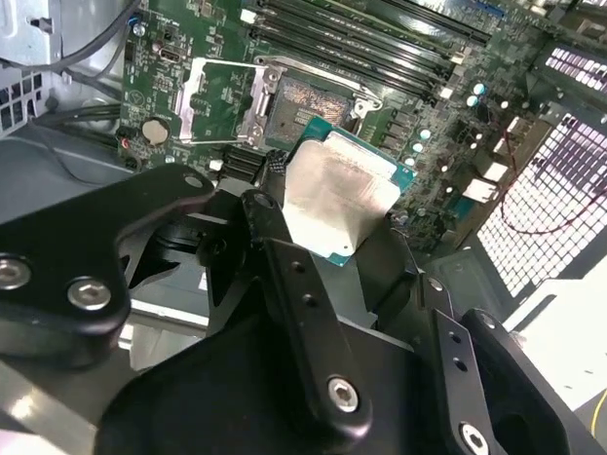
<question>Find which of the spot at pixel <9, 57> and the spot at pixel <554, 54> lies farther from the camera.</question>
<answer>spot at pixel <554, 54></answer>
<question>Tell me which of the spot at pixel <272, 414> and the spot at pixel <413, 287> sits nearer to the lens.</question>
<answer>spot at pixel <272, 414></answer>
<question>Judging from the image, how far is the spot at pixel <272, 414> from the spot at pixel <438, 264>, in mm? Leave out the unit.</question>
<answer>289</answer>
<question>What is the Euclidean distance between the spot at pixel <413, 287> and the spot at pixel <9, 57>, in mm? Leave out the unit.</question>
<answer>240</answer>
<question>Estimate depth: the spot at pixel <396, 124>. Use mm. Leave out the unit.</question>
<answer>306</answer>
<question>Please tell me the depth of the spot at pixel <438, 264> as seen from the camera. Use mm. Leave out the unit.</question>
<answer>325</answer>
